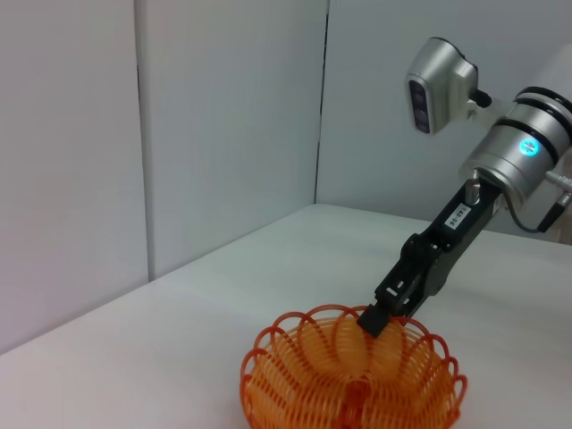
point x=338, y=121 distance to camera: 0.86 m
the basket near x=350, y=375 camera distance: 0.39 m
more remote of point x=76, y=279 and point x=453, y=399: point x=76, y=279
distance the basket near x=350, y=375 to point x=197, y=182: 0.31 m
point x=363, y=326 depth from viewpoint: 0.40 m
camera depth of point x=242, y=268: 0.63 m
